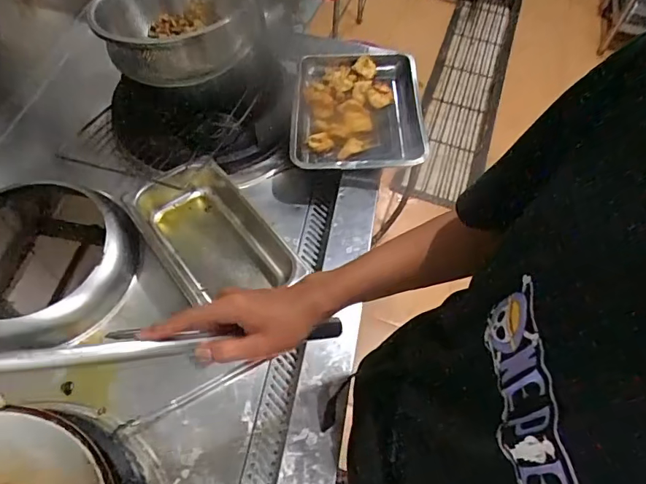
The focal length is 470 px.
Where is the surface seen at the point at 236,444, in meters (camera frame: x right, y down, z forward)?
(-0.121, 0.282, 0.655)

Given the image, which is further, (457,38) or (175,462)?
(457,38)

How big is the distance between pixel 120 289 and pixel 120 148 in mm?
264

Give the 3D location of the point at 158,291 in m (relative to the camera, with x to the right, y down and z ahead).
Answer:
(-0.265, 0.081, 0.758)

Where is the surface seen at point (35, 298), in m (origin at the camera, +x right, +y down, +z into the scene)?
(-0.690, 0.136, 1.127)

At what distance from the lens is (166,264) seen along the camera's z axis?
0.77 metres

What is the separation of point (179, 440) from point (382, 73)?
0.80 meters

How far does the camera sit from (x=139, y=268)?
0.77m

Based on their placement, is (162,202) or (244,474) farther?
(162,202)

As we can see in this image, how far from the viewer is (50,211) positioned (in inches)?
41.69

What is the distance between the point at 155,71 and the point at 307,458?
0.70 metres

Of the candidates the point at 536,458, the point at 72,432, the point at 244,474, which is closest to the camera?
the point at 536,458

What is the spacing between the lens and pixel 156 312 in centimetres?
75.3

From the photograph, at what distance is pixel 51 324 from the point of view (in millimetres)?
705

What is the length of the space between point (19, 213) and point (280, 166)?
1.936ft

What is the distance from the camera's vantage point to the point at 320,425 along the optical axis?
2.088ft

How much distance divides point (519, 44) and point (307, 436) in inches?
101.45

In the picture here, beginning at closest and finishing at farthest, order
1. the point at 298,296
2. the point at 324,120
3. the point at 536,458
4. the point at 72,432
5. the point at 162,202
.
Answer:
the point at 536,458 → the point at 298,296 → the point at 72,432 → the point at 162,202 → the point at 324,120

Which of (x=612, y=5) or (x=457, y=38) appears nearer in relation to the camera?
(x=612, y=5)

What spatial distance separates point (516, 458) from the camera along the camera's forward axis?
0.25 meters

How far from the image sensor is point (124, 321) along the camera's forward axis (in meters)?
0.74

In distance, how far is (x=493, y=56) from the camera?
247.8cm

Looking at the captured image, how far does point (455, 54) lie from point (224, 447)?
2310mm
